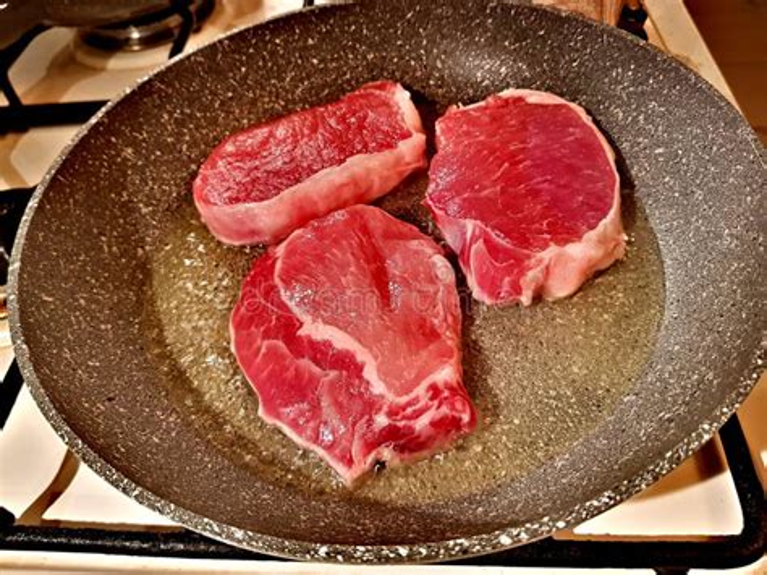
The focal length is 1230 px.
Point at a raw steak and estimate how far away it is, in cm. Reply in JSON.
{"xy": [355, 342], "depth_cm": 50.2}
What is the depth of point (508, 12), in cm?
58.0
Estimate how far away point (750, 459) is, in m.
0.468
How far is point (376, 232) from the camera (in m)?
0.543
